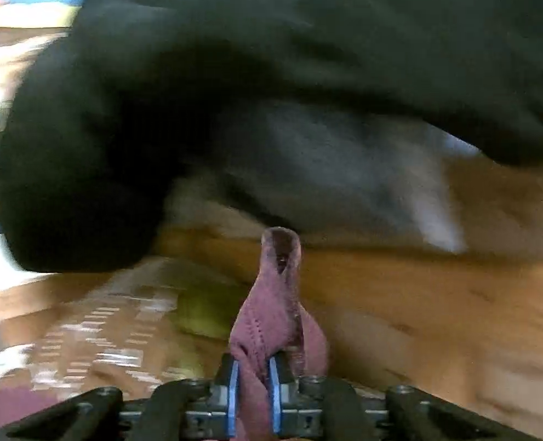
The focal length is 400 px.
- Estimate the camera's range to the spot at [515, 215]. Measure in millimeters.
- approximately 207 mm
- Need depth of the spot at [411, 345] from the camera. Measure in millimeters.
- approximately 302 mm
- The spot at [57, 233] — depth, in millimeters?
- approximately 363 mm
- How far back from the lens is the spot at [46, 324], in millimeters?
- approximately 559 mm
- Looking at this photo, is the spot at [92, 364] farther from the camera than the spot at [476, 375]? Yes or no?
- yes
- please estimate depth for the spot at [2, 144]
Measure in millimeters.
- approximately 331 mm
